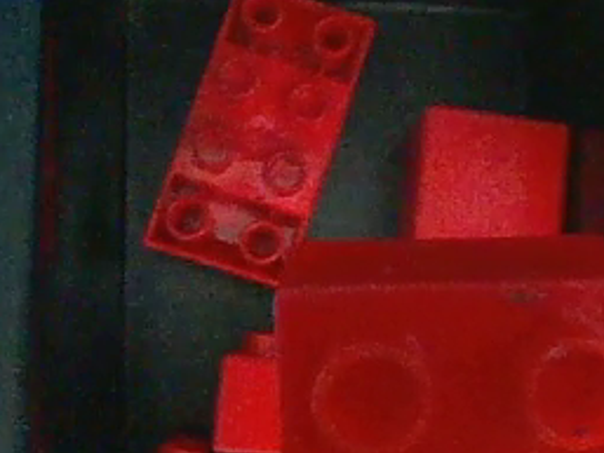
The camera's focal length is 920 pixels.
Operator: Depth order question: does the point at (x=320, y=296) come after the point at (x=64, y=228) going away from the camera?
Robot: No.
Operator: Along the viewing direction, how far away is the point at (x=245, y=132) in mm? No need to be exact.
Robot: Approx. 202 millimetres.
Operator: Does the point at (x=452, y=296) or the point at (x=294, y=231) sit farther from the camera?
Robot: The point at (x=294, y=231).
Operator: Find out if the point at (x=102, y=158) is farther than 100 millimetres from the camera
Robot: Yes.
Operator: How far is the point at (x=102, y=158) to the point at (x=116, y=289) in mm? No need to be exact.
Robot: Approx. 31 millimetres.
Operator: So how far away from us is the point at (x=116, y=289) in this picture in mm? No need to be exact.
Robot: Approx. 208 millimetres.
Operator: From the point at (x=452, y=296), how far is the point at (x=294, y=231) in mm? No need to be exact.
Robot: Approx. 134 millimetres.
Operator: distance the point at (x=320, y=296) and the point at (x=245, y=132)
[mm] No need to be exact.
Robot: Approx. 131 millimetres.
